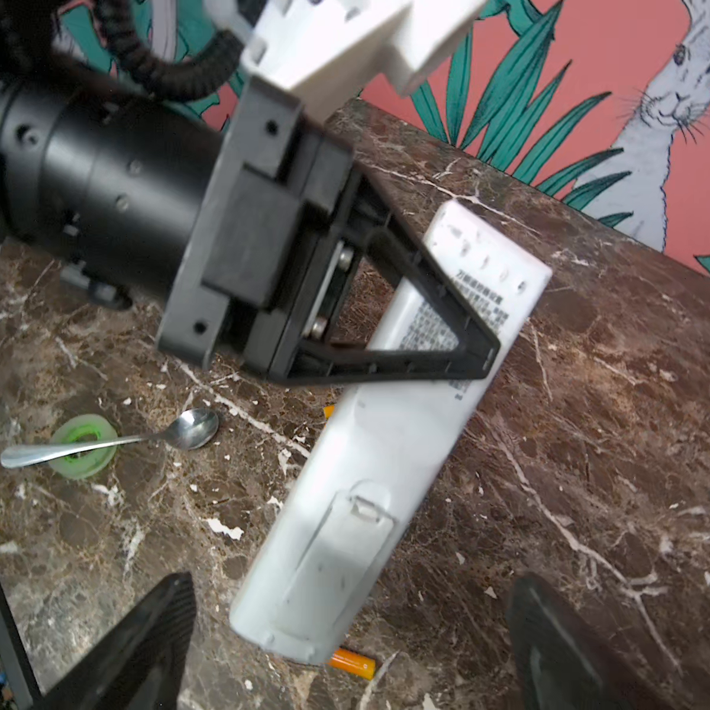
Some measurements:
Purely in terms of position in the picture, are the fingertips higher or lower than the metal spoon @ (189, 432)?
In the picture, the fingertips appear lower than the metal spoon @ (189, 432).

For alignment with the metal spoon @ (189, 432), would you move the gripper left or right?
Looks like left.

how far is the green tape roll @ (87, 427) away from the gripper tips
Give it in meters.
Looks like 0.34 meters.

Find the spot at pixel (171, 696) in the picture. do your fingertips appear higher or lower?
In the picture, the fingertips appear higher than the spot at pixel (171, 696).

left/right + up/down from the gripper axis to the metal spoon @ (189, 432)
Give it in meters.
Aligning the claw with the metal spoon @ (189, 432) in gripper coordinates takes 0.13 meters to the left and 0.11 meters down.

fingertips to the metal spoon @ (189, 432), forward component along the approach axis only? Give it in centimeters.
Around 21 centimeters to go.

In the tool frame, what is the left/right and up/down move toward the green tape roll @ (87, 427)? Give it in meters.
Move 0.22 meters to the left and 0.11 meters down.

